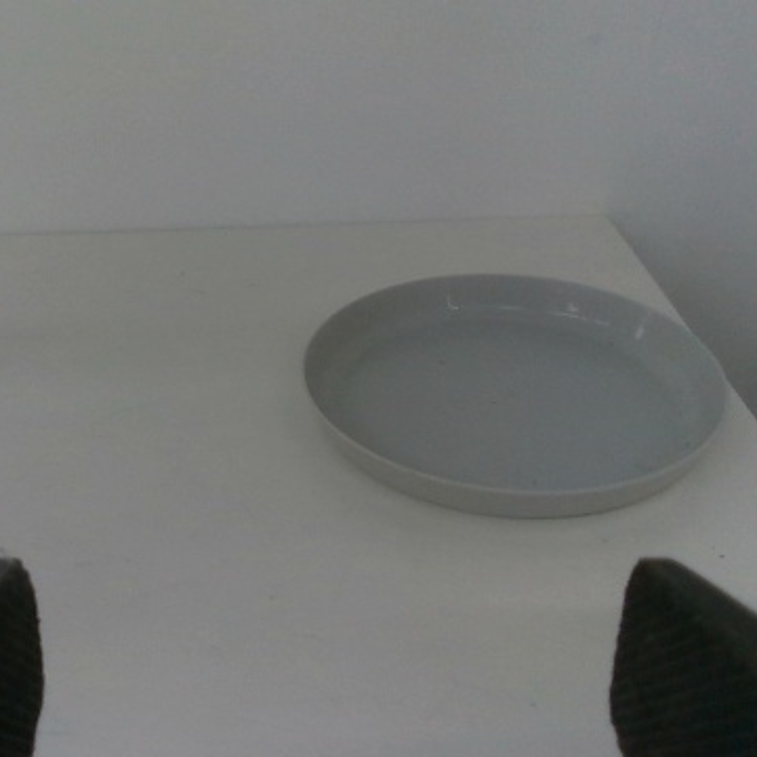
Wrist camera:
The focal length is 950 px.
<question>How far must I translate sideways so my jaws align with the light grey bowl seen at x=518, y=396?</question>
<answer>I'd say 0.103 metres to the right.</answer>
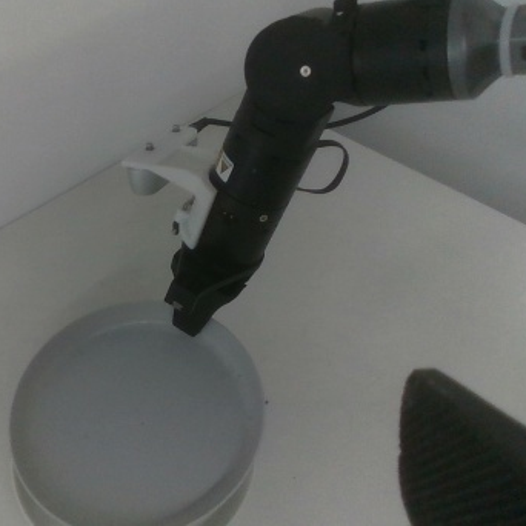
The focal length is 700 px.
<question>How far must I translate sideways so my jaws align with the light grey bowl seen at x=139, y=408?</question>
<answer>I'd say 0.022 metres to the left.</answer>
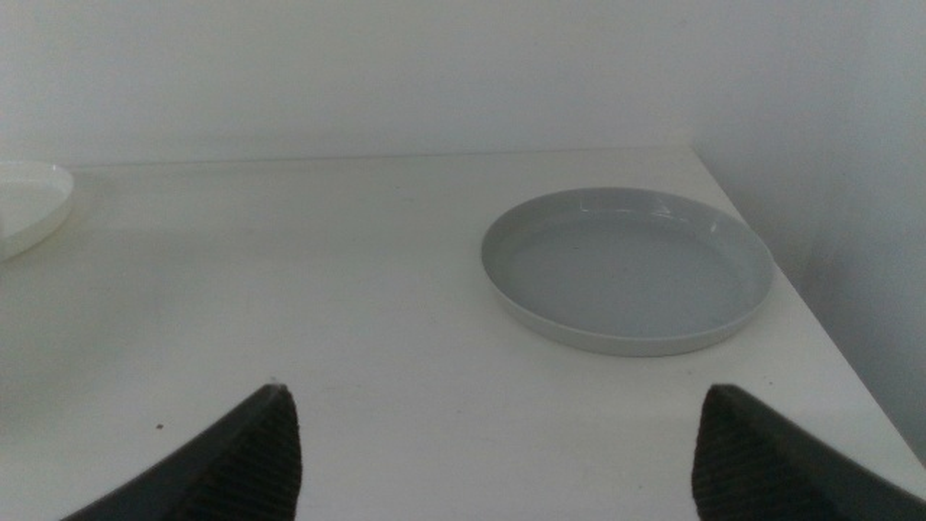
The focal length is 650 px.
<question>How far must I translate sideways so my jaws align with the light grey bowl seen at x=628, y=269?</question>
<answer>I'd say 0.103 metres to the right.</answer>
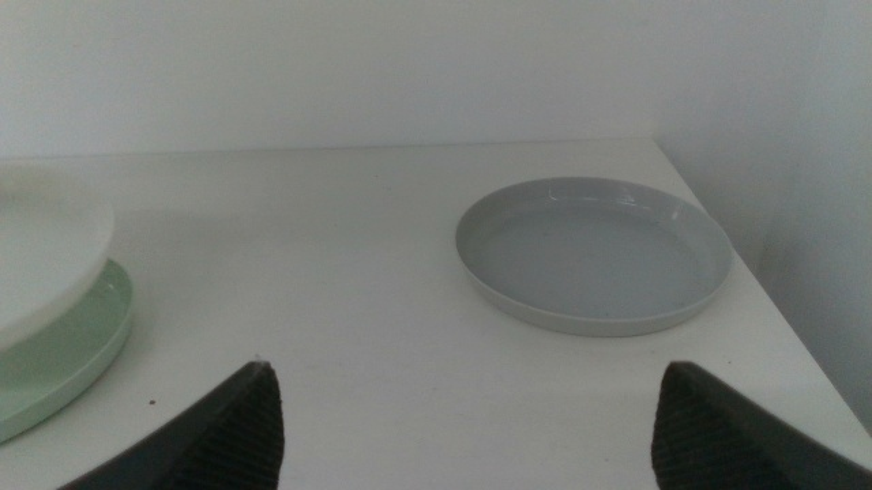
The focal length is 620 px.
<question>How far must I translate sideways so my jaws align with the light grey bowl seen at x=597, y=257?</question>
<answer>I'd say 0.105 metres to the right.</answer>
